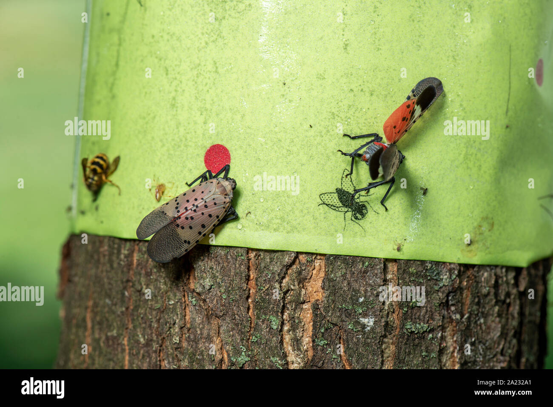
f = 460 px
Need depth of the tree trunk @ (292, 311) from the camera. Give it in inches. Leave out the unit.
Answer:
3.6
Tell me how far into the scene the yellow and black wasp @ (98, 172) sits, measured from the camera. Give it in inches. Leave out the unit.
Answer:
4.2
